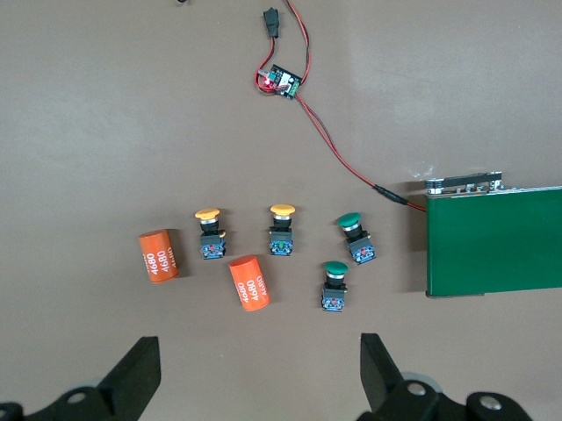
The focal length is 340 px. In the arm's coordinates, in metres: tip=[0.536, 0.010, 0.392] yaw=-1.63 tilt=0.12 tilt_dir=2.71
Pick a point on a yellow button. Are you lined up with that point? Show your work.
Yellow button: pixel (279, 210)
Going straight down, the gripper lands at: (288, 202)
Offset right in the image ≈ -0.013 m
Offset up in the image ≈ -0.007 m
Image right, in the arm's axes = (cos(yaw), sin(yaw)) = (cos(-1.63), sin(-1.63)) = (-0.059, -0.998)
Image up, in the arm's axes = (-sin(yaw), cos(yaw)) = (0.998, -0.059)
Move = offset right × image right + offset up × image up = -0.013 × (-0.059, -0.998) + (-0.007) × (0.998, -0.059) = (-0.006, 0.013) m
New position = tip + move = (0.536, 0.010) + (-0.006, 0.013) = (0.530, 0.023) m
Length of the move = √((-0.006)² + 0.013²) = 0.014 m
Lined up (within 0.02 m)? 0.014 < 0.02, so yes
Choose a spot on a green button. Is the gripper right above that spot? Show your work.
Green button: pixel (346, 221)
Going straight down, the gripper lands at: (288, 202)
Offset right in the image ≈ 0.092 m
Offset up in the image ≈ -0.027 m
Image right, in the arm's axes = (cos(yaw), sin(yaw)) = (cos(-1.63), sin(-1.63)) = (-0.059, -0.998)
Image up, in the arm's axes = (-sin(yaw), cos(yaw)) = (0.998, -0.059)
Move = offset right × image right + offset up × image up = 0.092 × (-0.059, -0.998) + (-0.027) × (0.998, -0.059) = (-0.032, -0.090) m
New position = tip + move = (0.536, 0.010) + (-0.032, -0.090) = (0.504, -0.080) m
Length of the move = √((-0.032)² + (-0.090)²) = 0.096 m
Lined up (within 0.02 m)? 0.096 ≥ 0.02, so no
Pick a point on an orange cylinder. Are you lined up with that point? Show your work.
Orange cylinder: pixel (159, 259)
Going straight down, the gripper lands at: (288, 202)
Offset right in the image ≈ -0.207 m
Offset up in the image ≈ -0.080 m
Image right, in the arm's axes = (cos(yaw), sin(yaw)) = (cos(-1.63), sin(-1.63)) = (-0.059, -0.998)
Image up, in the arm's axes = (-sin(yaw), cos(yaw)) = (0.998, -0.059)
Move = offset right × image right + offset up × image up = -0.207 × (-0.059, -0.998) + (-0.080) × (0.998, -0.059) = (-0.068, 0.211) m
New position = tip + move = (0.536, 0.010) + (-0.068, 0.211) = (0.468, 0.221) m
Length of the move = √((-0.068)² + 0.211²) = 0.222 m
Lined up (within 0.02 m)? 0.222 ≥ 0.02, so no
